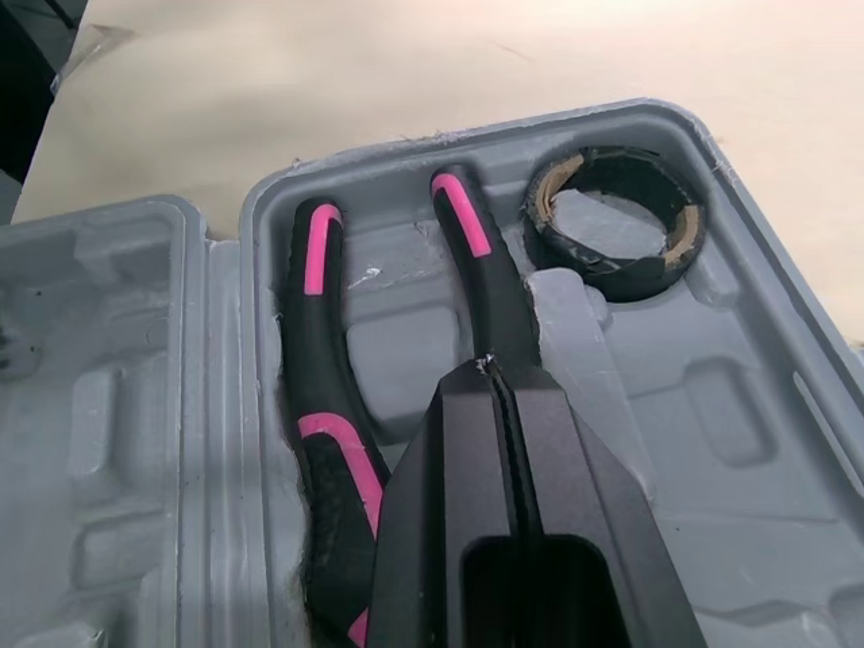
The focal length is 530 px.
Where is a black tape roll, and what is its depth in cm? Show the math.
Location: (635, 174)
Edge pixels: (535, 177), (692, 257)
Apparent size = sqrt((692 - 535)^2 + (257 - 177)^2) = 176 px
Actual size: about 4.3 cm
Distance = focal length * actual size / apparent size = 530 * 4.3 / 176 = 12.9 cm
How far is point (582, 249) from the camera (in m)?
0.13
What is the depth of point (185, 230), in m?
0.13
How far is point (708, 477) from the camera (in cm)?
10.4
